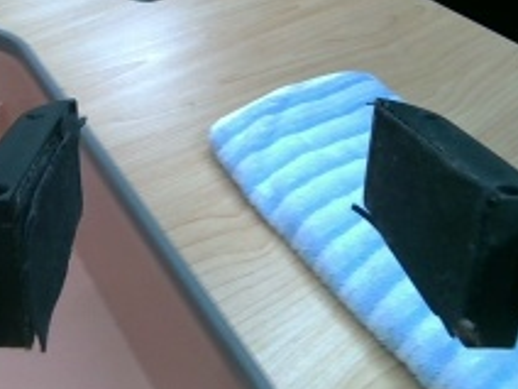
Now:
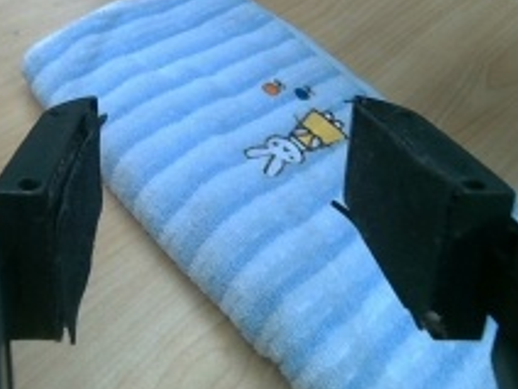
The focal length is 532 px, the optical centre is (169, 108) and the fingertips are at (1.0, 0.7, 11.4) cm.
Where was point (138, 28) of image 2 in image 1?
[302, 111]
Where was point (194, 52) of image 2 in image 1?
[350, 135]
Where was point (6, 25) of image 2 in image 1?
[183, 97]
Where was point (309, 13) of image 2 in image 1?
[439, 106]
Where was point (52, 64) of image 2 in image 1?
[237, 137]
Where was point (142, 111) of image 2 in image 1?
[316, 183]
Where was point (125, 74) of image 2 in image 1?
[296, 150]
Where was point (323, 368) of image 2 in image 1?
out of view
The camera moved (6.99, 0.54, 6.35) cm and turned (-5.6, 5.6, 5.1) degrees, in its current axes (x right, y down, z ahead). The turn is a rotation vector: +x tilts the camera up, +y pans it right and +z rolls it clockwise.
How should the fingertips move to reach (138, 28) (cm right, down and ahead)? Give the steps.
Same point in image 1: (302, 111)
Lens distortion: small
Corrected for the turn = (302, 111) rotated by (5.6, -5.6, -5.1) degrees = (246, 50)
Disparity in x = 246 - 138 = 108 px
Pixels from centre = 246 - 169 = 77 px
Depth = (focal length * move right - pixels from centre * move ahead) / disparity = (532 * 6.99 - 77 * 6.35) / 108 = (3718.68 - 488.95) / 108 = 3229.73 / 108 = 29.9 cm
Right of the camera = (x - centre x) * depth / focal length = (138 - 169) * 29.9 / 532 = -1.7 cm
Down from the camera = (y - centre y) * depth / focal length = (28 - 108) * 29.9 / 532 = -4.5 cm
From the fingertips = (right, down, depth) - fingertips = (-1.7, -4.5, 29.9) - (1.0, 0.7, 11.4) = (-2.7, -5.2, 18.5) cm
Is that point where the fingertips would close? no
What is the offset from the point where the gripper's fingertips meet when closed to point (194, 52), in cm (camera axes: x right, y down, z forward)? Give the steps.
Same point in image 1: (350, 135)
Lens distortion: small
Corrected for the turn = (350, 135) rotated by (5.6, -5.6, -5.1) degrees = (293, 69)
Disparity in x = 293 - 194 = 99 px
Pixels from centre = 293 - 169 = 124 px
Depth = (focal length * move right - pixels from centre * move ahead) / disparity = (532 * 6.99 - 124 * 6.35) / 99 = (3718.68 - 787.4) / 99 = 2931.28 / 99 = 29.6 cm
Right of the camera = (x - centre x) * depth / focal length = (194 - 169) * 29.6 / 532 = 1.4 cm
Down from the camera = (y - centre y) * depth / focal length = (52 - 108) * 29.6 / 532 = -3.1 cm
From the fingertips = (right, down, depth) - fingertips = (1.4, -3.1, 29.6) - (1.0, 0.7, 11.4) = (0.4, -3.8, 18.2) cm
Is that point where the fingertips would close? no
